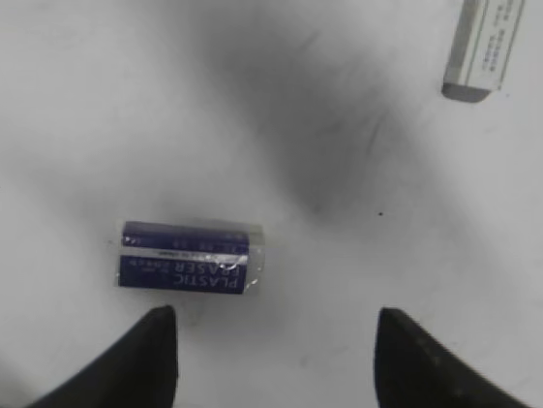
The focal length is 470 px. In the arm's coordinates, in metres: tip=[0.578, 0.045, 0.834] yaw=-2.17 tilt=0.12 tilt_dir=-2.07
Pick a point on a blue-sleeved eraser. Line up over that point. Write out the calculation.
Blue-sleeved eraser: at (186, 258)
Where the gripper would land: (254, 250)
Gap right in the picture ≈ -0.024 m
Gap up in the picture ≈ 0.002 m
Picture right, in the arm's axes = (cos(yaw), sin(yaw)) = (cos(-2.17), sin(-2.17)) = (-0.564, -0.826)
Picture up, in the arm's axes = (-sin(yaw), cos(yaw)) = (0.826, -0.564)
Move = gap right × picture right + gap up × picture up = -0.024 × (-0.564, -0.826) + 0.002 × (0.826, -0.564) = (0.015, 0.019) m
New position = tip + move = (0.578, 0.045) + (0.015, 0.019) = (0.593, 0.064) m
Length of the move = √(0.015² + 0.019²) = 0.024 m
Lined up before the move (within 0.02 m)? 0.024 ≥ 0.02, so no
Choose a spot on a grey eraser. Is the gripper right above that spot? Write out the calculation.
Grey eraser: at (483, 48)
Where the gripper would land: (254, 250)
Gap right in the picture ≈ 0.075 m
Gap up in the picture ≈ 0.068 m
Picture right, in the arm's axes = (cos(yaw), sin(yaw)) = (cos(-2.17), sin(-2.17)) = (-0.564, -0.826)
Picture up, in the arm's axes = (-sin(yaw), cos(yaw)) = (0.826, -0.564)
Move = gap right × picture right + gap up × picture up = 0.075 × (-0.564, -0.826) + 0.068 × (0.826, -0.564) = (0.014, -0.100) m
New position = tip + move = (0.578, 0.045) + (0.014, -0.100) = (0.592, -0.055) m
Length of the move = √(0.014² + (-0.100)²) = 0.101 m
Lined up (within 0.02 m)? 0.101 ≥ 0.02, so no
